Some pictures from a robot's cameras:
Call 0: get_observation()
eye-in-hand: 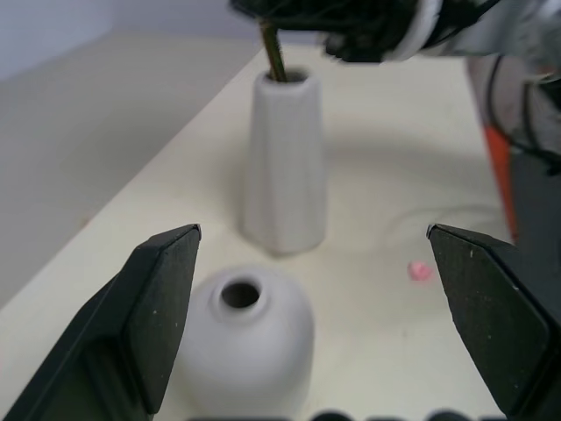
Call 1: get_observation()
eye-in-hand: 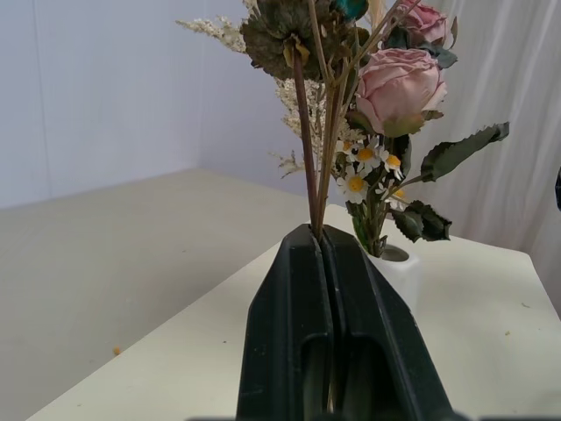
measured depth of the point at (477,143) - 6.9in
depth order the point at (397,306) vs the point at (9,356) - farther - the point at (9,356)
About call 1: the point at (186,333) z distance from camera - 13.0in
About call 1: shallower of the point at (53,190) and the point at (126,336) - the point at (126,336)
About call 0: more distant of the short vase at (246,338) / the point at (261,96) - the point at (261,96)
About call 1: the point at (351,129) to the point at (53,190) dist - 23.4in
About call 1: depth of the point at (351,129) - 8.0in
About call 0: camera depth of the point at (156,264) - 2.8in
